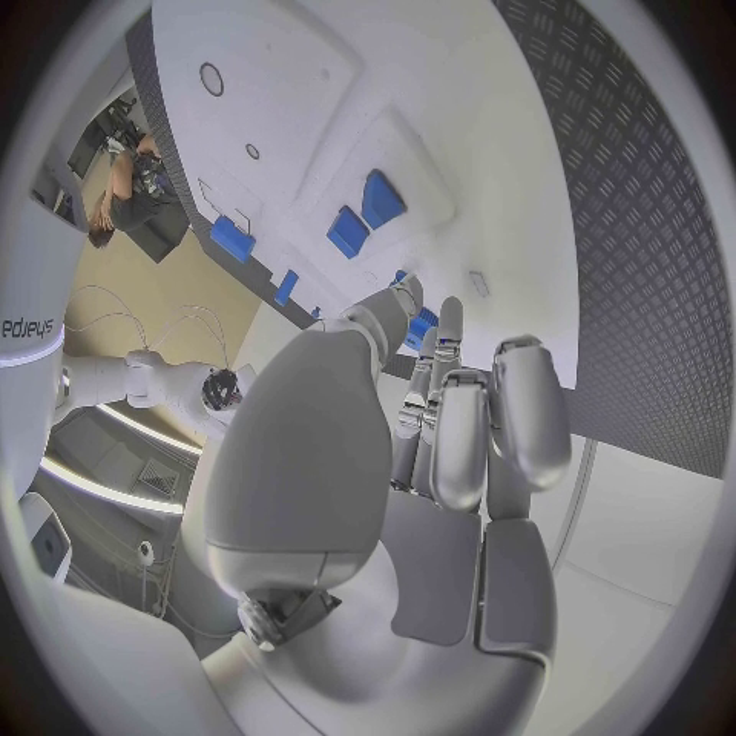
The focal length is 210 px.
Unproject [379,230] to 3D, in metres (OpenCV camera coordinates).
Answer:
(0.005, -0.071, 0.121)

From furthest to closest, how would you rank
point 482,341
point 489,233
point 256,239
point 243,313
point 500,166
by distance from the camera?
point 243,313, point 256,239, point 482,341, point 489,233, point 500,166

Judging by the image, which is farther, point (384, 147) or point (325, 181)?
point (325, 181)

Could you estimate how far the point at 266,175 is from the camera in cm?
12.0

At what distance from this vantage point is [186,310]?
1.109m

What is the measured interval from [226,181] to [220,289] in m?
1.391

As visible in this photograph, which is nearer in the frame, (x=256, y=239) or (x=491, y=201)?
(x=491, y=201)

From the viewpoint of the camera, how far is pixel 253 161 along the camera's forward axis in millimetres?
111

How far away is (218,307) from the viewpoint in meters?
1.167

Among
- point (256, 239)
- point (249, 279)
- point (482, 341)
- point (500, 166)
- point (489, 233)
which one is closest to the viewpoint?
point (500, 166)

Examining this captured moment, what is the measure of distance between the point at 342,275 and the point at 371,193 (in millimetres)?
128

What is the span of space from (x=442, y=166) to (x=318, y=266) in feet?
0.575

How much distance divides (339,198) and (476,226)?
82mm

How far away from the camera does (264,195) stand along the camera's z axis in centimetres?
14.9

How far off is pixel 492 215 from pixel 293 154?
0.115 metres

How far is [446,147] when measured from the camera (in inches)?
2.56

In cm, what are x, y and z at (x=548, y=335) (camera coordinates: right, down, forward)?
(12.7, -2.1, 11.8)

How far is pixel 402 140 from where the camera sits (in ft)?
0.224

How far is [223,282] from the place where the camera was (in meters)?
1.158

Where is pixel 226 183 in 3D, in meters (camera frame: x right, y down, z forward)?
(-0.136, -0.141, 0.137)

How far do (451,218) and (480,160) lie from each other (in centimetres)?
3.4

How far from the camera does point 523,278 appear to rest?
9.9 centimetres
